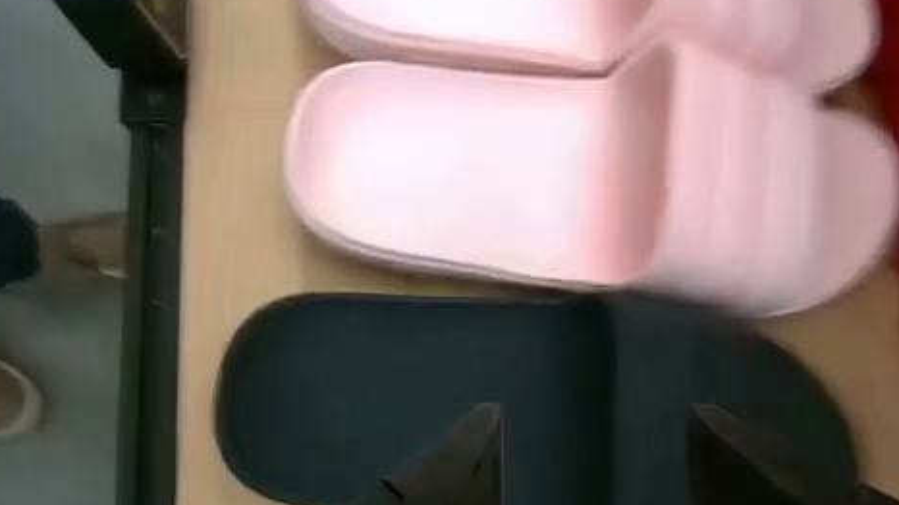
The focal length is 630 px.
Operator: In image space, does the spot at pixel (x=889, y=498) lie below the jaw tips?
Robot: yes
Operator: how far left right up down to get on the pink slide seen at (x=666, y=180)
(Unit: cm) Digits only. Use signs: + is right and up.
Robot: [3.5, 2.6]
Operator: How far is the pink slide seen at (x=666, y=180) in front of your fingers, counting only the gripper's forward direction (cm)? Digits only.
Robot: 12.1
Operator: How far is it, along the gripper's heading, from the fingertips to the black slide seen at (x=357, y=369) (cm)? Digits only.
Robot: 10.0
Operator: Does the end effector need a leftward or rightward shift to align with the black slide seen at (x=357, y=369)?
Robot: left
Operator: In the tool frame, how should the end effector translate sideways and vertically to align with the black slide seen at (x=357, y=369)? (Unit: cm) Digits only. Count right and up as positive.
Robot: [-7.1, -3.5]
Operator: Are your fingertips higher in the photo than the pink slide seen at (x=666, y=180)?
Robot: no
